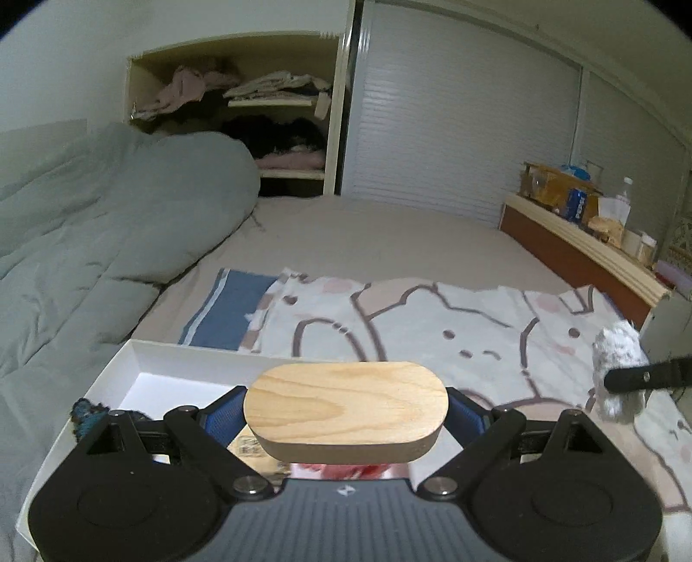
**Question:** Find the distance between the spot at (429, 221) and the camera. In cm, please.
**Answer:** 98

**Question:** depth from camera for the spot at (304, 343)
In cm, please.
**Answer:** 42

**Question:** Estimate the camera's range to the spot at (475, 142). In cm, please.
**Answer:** 96

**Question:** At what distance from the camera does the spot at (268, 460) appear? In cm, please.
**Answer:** 24

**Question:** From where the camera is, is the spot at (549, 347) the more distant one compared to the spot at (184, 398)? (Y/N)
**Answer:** Y

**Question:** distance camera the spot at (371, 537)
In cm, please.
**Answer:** 5

